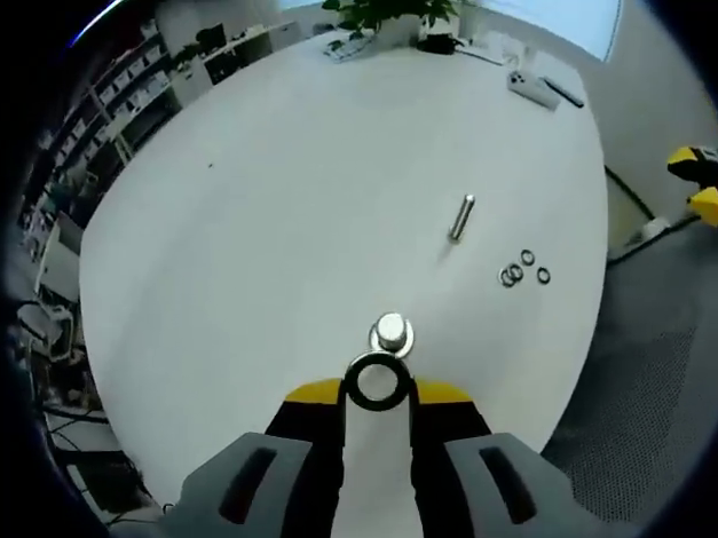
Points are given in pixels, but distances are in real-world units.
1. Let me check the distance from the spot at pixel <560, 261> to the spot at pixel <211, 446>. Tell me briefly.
43.7 cm or so.
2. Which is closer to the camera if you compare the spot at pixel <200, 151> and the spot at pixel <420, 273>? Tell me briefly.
The spot at pixel <420, 273>, it seems.
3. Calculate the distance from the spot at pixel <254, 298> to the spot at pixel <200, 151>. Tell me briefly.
Estimated: 37.2 cm.
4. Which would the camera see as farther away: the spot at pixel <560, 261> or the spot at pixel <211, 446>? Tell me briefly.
The spot at pixel <560, 261>, I'd say.
